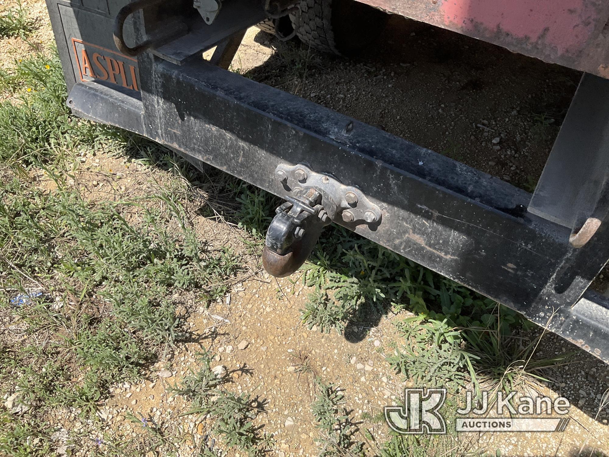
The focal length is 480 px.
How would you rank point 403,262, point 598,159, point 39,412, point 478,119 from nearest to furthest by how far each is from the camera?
point 598,159, point 39,412, point 403,262, point 478,119

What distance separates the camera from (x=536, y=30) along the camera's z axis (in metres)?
0.88

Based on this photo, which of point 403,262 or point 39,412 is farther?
point 403,262

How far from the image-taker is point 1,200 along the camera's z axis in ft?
8.05

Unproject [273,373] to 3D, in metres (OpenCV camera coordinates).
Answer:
(-0.13, 0.60, 1.98)

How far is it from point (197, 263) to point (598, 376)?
5.88 ft

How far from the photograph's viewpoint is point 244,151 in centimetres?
152

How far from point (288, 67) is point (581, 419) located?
256 cm

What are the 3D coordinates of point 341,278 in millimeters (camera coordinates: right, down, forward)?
(173, 232, 2221)

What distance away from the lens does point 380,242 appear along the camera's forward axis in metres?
1.42

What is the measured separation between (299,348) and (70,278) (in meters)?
1.11

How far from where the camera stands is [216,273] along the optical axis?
225cm

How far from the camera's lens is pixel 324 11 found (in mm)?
2721

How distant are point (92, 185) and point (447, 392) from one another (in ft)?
6.76

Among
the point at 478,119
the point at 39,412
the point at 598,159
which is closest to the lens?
the point at 598,159

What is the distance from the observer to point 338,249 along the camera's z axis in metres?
2.27

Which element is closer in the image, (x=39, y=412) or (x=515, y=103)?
(x=39, y=412)

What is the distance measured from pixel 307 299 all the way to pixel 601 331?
1273mm

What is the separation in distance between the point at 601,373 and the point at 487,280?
1.13 meters

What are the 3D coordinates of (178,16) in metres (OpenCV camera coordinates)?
(-0.42, -0.70, 1.59)

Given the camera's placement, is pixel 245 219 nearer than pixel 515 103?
Yes

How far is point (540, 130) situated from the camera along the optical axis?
9.25 feet

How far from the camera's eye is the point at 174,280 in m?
2.20
